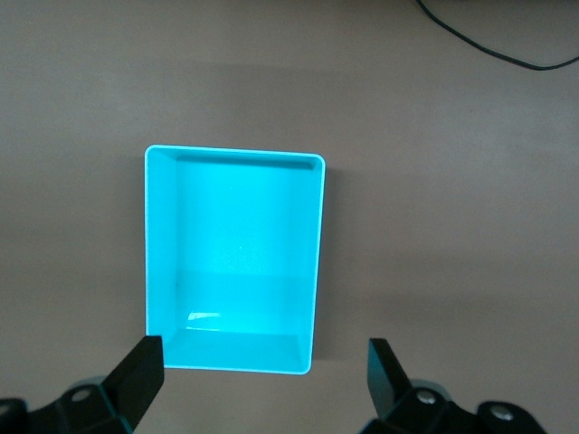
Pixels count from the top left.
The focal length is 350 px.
does the bin at [234, 262] fall within 20 centimetres of gripper tips -> no
